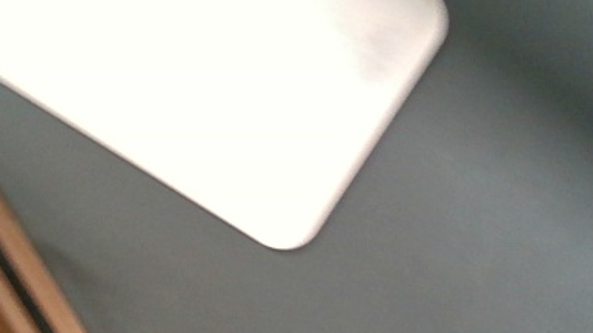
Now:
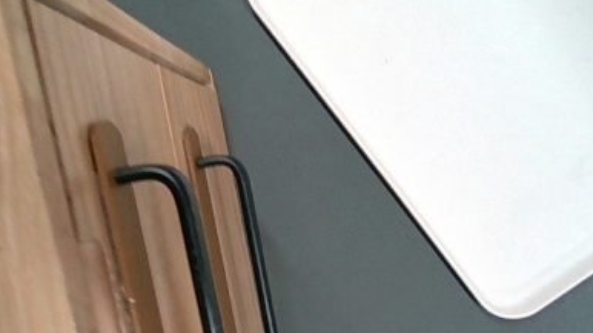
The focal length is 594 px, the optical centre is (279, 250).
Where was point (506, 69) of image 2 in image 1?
[204, 32]
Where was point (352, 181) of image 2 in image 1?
[113, 176]
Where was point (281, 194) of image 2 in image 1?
[56, 208]
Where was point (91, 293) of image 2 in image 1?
out of view
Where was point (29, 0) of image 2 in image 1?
out of view
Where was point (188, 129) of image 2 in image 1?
out of view
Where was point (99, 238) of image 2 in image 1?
out of view
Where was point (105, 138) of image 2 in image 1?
out of view
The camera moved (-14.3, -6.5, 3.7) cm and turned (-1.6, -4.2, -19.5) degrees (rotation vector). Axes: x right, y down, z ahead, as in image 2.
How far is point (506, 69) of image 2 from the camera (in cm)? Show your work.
In image 1: (204, 32)
Lens distortion: small
Corrected for the turn = (204, 32) rotated by (1.6, 4.2, 19.5) degrees = (327, 8)
Shift in x = 327 - 506 = -179 px
Pixels from centre = 327 - 279 = 48 px
Depth = (focal length * move right - pixels from centre * move ahead) / shift = (594 * (-14.3) - 48 * 3.7) / (-179) = (-8494.2 - 177.6) / (-179) = -8671.8 / (-179) = 48.4 cm
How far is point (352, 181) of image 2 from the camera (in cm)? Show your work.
In image 1: (113, 176)
Lens distortion: small
Corrected for the turn = (113, 176) rotated by (1.6, 4.2, 19.5) degrees = (194, 117)
Shift in x = 194 - 352 = -158 px
Pixels from centre = 194 - 279 = -85 px
Depth = (focal length * move right - pixels from centre * move ahead) / shift = (594 * (-14.3) - (-85) * 3.7) / (-158) = (-8494.2 - (-314.5)) / (-158) = -8179.7 / (-158) = 51.8 cm
